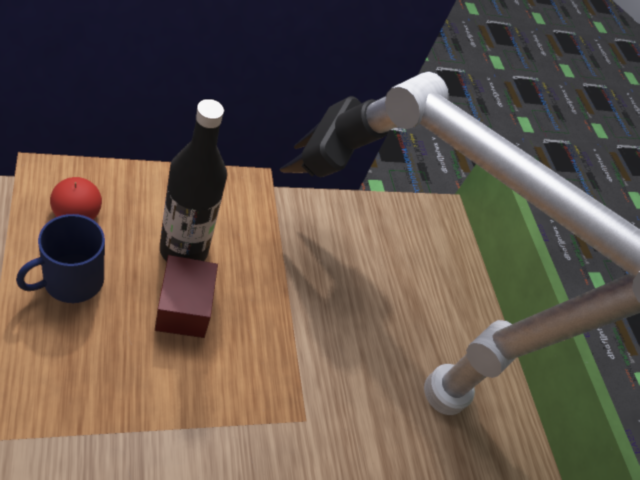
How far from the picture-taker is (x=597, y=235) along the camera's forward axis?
64.7cm

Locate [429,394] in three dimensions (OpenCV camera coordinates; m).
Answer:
(0.163, 0.229, 0.950)

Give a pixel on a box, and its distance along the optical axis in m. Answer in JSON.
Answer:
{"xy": [186, 297], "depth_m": 0.875}

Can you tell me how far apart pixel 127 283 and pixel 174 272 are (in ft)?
0.30

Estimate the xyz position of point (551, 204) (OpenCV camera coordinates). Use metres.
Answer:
(0.244, -0.037, 0.673)

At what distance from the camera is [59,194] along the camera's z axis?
3.014ft

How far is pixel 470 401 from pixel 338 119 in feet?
1.49

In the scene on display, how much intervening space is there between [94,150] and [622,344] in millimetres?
1613

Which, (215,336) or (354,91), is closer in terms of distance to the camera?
(215,336)

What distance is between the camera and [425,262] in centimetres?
111.4

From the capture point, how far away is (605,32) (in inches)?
119.61

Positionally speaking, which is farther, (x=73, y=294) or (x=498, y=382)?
(x=498, y=382)

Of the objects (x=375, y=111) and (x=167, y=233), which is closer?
(x=375, y=111)

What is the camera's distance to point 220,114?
0.76 m

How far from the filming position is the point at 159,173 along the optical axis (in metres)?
1.06

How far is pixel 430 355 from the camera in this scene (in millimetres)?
1008

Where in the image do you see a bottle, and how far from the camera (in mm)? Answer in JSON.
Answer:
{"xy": [194, 189], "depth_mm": 825}

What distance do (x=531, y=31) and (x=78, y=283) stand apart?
256.7 cm

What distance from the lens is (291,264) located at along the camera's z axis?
103.4 centimetres
